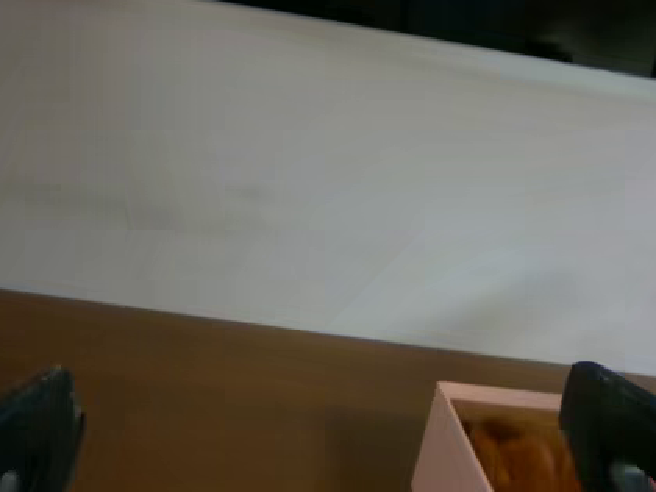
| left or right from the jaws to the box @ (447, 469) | right |
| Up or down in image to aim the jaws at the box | down |
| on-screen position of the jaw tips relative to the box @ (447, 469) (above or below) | above |
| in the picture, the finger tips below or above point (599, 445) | above |
